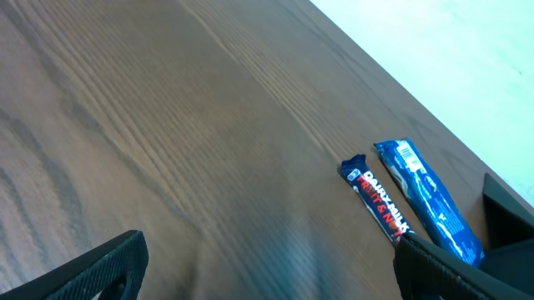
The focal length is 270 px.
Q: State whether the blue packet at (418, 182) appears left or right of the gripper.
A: Right
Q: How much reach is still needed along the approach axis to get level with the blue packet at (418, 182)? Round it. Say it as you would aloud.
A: Twenty-one centimetres
